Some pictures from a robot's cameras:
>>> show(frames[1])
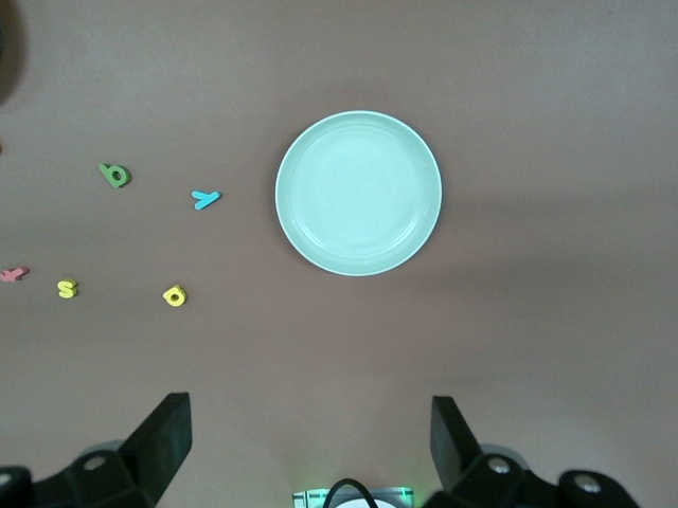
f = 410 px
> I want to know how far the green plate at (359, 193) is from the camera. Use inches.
20.0 inches
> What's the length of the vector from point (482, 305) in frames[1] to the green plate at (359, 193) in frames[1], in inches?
9.0 inches
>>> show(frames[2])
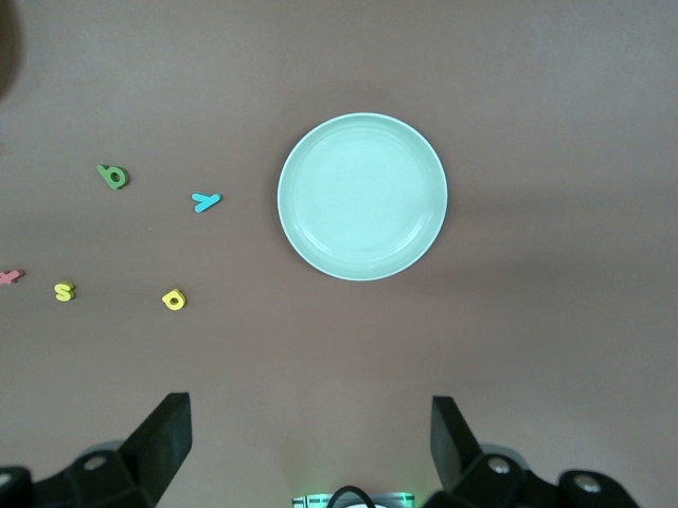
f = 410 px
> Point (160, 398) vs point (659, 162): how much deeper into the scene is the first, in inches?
4.1 inches
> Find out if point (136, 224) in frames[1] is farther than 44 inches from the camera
no
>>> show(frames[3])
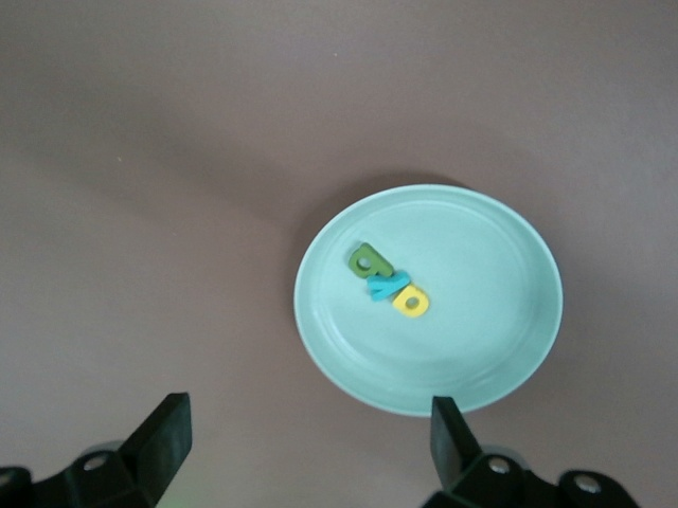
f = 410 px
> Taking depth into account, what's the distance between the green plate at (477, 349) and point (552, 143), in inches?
6.6 inches
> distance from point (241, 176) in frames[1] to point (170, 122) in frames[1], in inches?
4.0 inches
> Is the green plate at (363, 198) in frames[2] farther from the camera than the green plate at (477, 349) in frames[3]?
yes
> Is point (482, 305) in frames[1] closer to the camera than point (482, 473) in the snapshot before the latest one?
no
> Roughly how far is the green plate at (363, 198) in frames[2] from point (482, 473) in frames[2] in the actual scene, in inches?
16.4 inches
